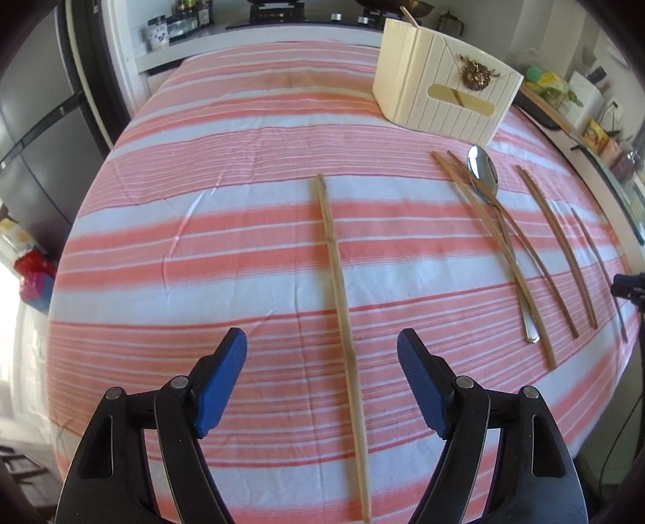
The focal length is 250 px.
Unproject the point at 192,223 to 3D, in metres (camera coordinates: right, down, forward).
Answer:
(-0.090, -0.031, 0.159)

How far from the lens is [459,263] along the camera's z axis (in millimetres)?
160

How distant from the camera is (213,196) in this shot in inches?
6.74

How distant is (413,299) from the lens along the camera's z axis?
144 mm

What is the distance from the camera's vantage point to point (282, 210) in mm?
169

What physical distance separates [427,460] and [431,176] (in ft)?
0.730

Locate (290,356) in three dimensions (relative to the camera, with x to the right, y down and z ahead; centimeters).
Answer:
(-1.6, 4.7, 12.3)

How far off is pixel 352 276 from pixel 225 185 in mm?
120

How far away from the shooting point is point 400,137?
0.229 metres

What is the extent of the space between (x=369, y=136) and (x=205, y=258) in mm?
191

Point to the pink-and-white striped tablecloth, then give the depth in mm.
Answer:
[202, 241], 152 mm

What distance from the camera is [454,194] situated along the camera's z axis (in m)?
0.195

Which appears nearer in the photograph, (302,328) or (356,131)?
(302,328)

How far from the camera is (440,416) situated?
0.205 feet

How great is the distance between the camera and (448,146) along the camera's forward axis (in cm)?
23.2

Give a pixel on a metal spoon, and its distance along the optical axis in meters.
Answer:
(483, 173), 0.199 meters

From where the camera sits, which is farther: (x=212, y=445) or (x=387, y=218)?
(x=387, y=218)

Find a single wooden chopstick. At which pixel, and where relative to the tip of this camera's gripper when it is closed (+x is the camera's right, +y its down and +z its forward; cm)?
(334, 257), offset (0.9, -4.0, 2.3)

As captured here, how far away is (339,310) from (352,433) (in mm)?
68

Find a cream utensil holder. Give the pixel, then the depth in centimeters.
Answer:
(444, 93), 19.6 centimeters

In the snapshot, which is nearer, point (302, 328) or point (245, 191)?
point (302, 328)
